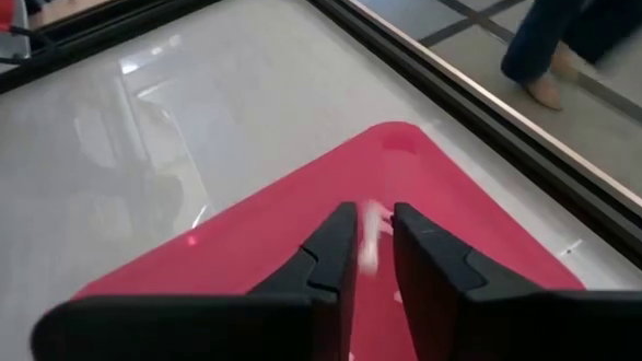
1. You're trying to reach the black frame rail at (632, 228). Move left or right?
Hmm, right.
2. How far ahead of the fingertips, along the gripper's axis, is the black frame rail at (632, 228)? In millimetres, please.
Looks like 70 mm.
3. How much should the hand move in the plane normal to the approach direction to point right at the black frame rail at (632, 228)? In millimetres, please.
Move 143 mm to the right and 45 mm down.
